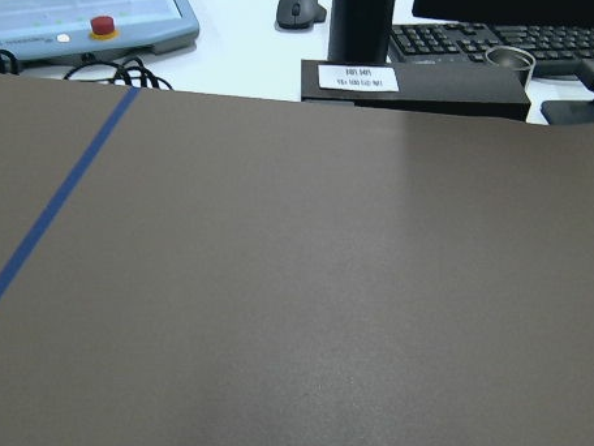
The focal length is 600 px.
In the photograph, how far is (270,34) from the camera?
82.8 centimetres

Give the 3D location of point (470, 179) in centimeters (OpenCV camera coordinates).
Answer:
(12.7, -3.2, 44.3)

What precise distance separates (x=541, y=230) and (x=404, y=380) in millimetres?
160

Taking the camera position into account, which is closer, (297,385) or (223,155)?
(297,385)

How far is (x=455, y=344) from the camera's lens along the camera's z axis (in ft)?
1.090

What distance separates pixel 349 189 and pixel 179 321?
0.159 metres

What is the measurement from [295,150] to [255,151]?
0.030m

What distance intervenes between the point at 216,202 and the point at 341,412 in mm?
173

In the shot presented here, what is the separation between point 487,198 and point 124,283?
0.830 feet

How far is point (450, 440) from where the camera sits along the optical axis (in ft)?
0.954

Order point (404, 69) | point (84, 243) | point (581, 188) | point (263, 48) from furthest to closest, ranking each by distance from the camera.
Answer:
point (263, 48) → point (404, 69) → point (581, 188) → point (84, 243)

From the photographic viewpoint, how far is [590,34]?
815 mm

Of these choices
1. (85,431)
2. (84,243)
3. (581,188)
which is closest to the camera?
(85,431)

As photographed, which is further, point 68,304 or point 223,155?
point 223,155

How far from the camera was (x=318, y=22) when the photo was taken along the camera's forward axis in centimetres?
86.0

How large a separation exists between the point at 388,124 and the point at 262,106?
10.6cm

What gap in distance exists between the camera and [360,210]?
0.411 meters

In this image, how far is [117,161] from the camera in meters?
0.441

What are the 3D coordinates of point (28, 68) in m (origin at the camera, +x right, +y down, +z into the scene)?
(-0.326, -0.187, 0.717)

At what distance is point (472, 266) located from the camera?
377 mm

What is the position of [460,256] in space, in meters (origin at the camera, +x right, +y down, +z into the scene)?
(0.103, 0.021, 0.383)

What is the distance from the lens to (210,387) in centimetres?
30.5
